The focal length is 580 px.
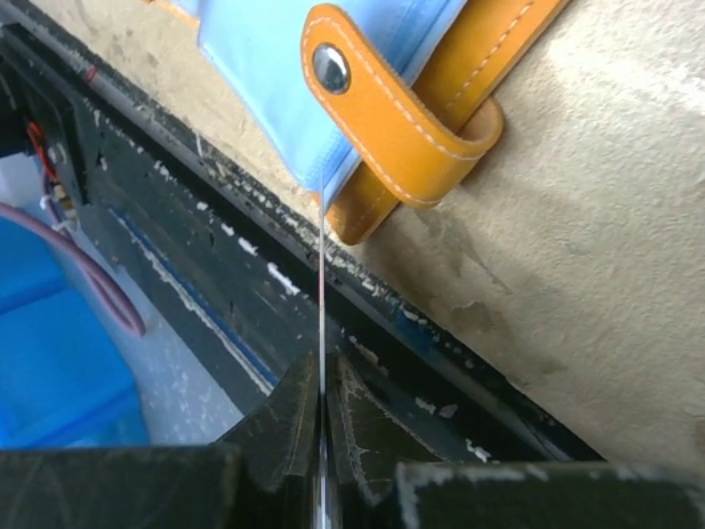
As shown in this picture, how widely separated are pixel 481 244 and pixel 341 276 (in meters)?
0.062

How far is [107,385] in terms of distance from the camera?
0.489 m

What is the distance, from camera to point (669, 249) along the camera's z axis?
9.7 centimetres

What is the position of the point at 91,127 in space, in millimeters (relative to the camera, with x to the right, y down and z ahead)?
(-145, -76, 314)

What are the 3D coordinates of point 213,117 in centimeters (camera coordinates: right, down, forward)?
(-5.0, -5.2, 20.5)

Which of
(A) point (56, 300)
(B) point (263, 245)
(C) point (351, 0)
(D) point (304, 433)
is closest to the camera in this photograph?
(D) point (304, 433)

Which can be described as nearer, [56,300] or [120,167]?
[120,167]

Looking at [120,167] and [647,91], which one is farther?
[120,167]

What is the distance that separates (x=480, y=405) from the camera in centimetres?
15.4

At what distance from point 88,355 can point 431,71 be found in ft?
1.591

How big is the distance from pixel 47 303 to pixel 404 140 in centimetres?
53.3

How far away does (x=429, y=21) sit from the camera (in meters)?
0.102

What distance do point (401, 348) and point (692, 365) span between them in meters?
0.086

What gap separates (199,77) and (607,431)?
6.59 inches

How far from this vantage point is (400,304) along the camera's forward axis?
165 millimetres

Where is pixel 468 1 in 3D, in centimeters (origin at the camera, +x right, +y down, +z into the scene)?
(2.0, -4.5, 10.0)

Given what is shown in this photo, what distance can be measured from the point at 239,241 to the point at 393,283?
0.267 ft

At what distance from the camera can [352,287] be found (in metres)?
0.180

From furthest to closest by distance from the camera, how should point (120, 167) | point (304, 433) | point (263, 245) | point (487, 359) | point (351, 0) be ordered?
point (120, 167)
point (263, 245)
point (487, 359)
point (351, 0)
point (304, 433)

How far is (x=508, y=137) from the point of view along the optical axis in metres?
0.112

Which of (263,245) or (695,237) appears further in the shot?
(263,245)

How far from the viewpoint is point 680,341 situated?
0.102 m

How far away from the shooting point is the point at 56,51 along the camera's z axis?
32.9 centimetres
